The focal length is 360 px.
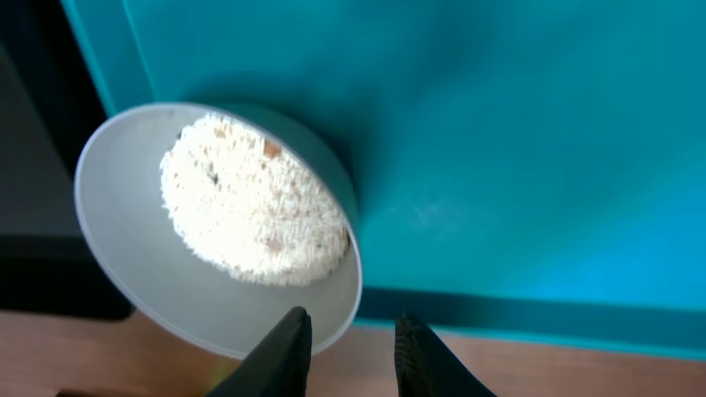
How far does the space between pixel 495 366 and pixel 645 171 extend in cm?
13.1

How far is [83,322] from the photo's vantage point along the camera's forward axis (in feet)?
0.92

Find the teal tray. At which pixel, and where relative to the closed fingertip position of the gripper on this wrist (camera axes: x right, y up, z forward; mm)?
(496,132), offset (57, 60, 47)

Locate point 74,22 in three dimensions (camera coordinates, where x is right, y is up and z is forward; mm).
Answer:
(-114, 72, 144)

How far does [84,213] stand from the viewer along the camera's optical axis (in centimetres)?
14.3

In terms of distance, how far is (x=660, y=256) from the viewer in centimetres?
15.2

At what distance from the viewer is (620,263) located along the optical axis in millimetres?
157

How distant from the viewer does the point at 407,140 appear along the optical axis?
0.15 metres

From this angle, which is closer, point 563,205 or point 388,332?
point 563,205

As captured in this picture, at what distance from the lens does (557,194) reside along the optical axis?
14.9 cm

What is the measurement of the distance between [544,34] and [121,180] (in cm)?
17.5

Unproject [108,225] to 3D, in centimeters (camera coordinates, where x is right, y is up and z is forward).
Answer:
(-10.7, -1.1, 15.5)

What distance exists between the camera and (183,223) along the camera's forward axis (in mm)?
178

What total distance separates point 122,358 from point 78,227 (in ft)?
0.45

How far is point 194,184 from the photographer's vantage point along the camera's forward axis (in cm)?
16.6

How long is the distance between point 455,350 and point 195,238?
0.16 metres

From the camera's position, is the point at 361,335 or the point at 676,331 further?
the point at 361,335

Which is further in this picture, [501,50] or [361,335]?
[361,335]
